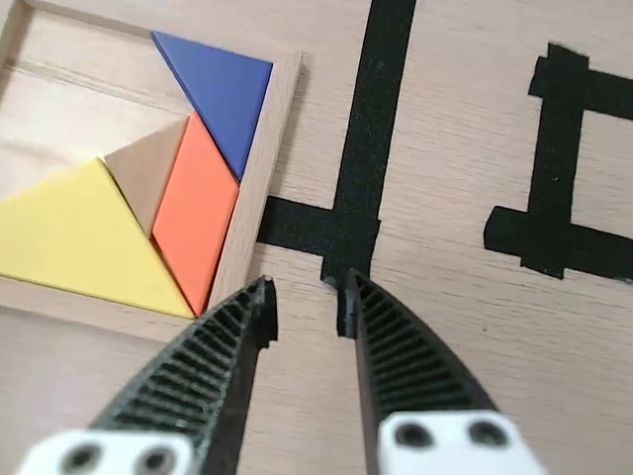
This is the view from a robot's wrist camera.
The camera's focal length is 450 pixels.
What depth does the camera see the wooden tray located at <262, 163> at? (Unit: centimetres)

Depth: 16.9 centimetres.

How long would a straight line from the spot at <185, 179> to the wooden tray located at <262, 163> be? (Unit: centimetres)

About 2.9 centimetres, straight-line.

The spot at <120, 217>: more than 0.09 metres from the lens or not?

yep

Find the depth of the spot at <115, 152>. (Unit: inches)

The depth is 6.5 inches.

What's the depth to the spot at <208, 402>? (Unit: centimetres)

That's 8.7 centimetres.

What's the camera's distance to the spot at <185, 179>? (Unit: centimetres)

Maybe 16.5 centimetres.

